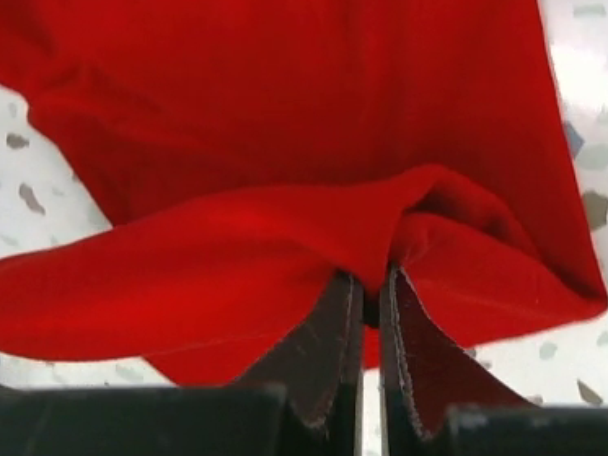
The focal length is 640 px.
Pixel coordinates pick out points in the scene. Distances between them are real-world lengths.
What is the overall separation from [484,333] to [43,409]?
252 millimetres

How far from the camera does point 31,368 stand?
0.47 meters

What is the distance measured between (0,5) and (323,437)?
29.1 centimetres

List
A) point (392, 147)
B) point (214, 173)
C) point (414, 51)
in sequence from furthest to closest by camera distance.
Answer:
point (214, 173)
point (392, 147)
point (414, 51)

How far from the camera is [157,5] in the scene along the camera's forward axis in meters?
0.26

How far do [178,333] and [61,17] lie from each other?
0.15 meters

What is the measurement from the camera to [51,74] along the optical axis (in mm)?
293

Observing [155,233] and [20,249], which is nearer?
[155,233]

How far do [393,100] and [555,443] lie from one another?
22.1 centimetres

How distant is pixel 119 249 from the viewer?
192mm

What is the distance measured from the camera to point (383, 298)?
4.71 inches

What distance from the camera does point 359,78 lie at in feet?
0.80

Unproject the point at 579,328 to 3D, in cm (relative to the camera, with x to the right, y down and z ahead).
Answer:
(12.3, 4.5, 27.6)

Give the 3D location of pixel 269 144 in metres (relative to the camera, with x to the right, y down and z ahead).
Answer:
(-0.014, -0.035, 0.273)

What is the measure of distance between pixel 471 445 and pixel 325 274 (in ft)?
0.40

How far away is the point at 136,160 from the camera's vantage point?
30.7 cm

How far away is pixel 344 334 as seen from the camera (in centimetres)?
10.0

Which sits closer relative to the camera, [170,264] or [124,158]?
[170,264]

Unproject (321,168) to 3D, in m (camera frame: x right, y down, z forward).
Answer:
(0.008, -0.025, 0.270)

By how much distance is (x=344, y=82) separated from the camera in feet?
0.81

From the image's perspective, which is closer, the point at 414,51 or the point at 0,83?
the point at 414,51

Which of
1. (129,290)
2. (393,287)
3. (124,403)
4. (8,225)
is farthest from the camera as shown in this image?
(8,225)

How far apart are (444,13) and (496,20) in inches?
0.72
